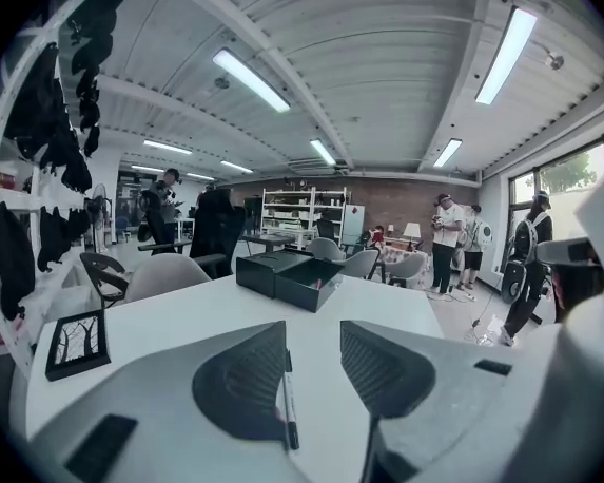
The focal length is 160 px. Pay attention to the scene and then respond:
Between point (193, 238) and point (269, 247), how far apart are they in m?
1.187

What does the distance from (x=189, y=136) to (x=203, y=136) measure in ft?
1.231

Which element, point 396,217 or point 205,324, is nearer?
point 205,324

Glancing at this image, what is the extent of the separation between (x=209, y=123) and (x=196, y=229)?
8.853ft

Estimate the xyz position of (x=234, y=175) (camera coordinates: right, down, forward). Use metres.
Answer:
(-2.372, -2.304, 5.151)

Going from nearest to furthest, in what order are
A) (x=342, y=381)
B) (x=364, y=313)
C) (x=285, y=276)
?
1. (x=342, y=381)
2. (x=364, y=313)
3. (x=285, y=276)

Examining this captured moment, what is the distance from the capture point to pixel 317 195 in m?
4.707

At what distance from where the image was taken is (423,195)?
12.409 ft

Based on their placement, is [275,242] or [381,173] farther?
[381,173]

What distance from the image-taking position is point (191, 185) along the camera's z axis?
494.1 cm

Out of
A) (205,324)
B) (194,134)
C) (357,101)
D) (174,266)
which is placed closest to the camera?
(205,324)

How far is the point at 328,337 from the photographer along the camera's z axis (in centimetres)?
25.2

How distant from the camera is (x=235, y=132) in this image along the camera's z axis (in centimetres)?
293.0

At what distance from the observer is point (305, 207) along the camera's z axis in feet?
15.713

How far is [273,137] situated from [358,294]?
3.992 m

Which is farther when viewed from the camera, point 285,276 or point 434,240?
point 434,240

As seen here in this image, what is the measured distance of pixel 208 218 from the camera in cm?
109.5

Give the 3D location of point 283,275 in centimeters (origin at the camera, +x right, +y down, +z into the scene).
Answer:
(-5.0, 8.9, 40.4)

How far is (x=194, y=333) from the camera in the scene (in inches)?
8.73

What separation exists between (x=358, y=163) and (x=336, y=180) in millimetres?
870

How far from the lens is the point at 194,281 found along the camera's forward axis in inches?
23.36

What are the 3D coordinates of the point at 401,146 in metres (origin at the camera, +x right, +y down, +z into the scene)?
(2.150, -2.132, 2.825)

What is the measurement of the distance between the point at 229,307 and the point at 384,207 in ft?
16.049
